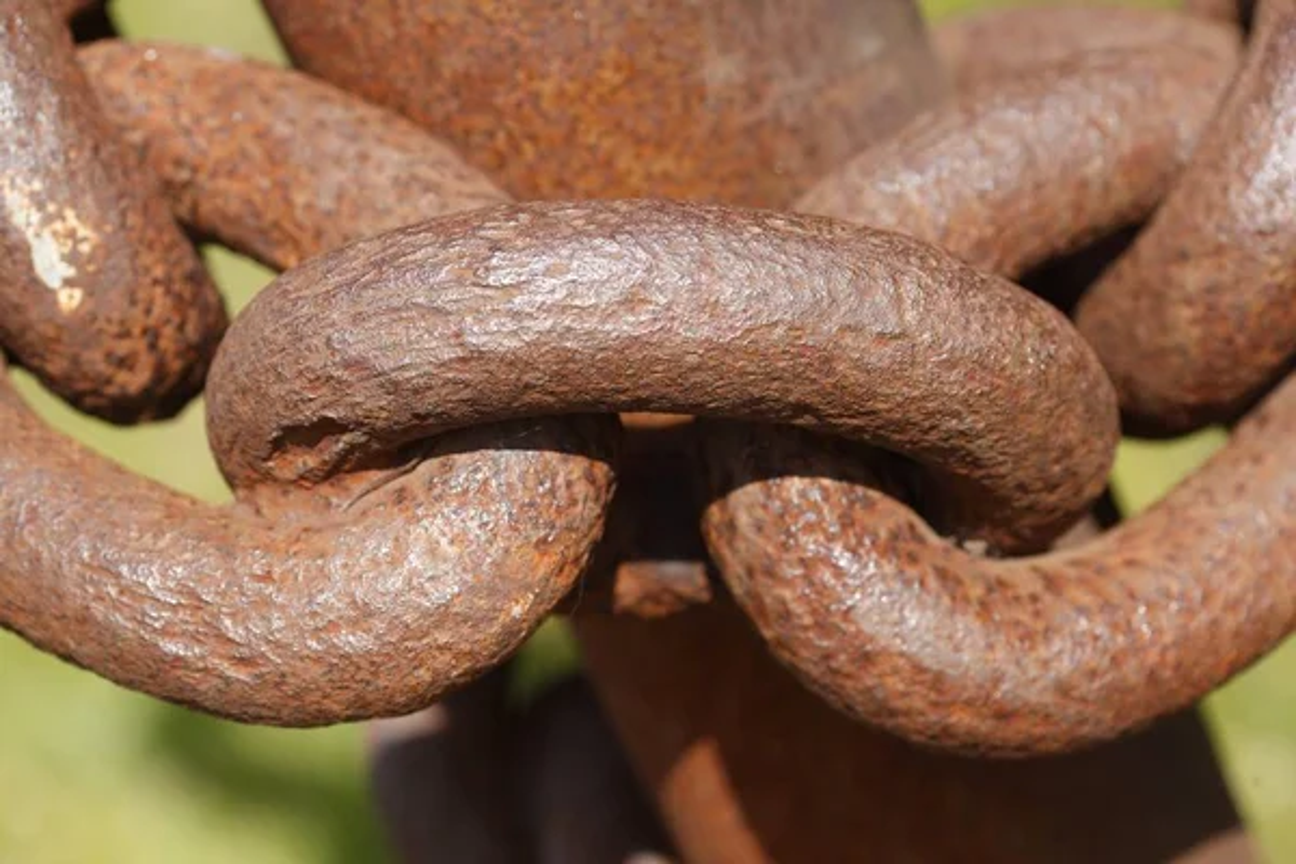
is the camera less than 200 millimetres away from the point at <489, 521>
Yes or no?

no

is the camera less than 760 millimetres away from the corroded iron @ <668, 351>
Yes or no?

yes

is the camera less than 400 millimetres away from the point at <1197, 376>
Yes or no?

no

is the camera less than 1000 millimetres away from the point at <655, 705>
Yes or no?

yes

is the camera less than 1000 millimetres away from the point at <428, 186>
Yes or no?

yes

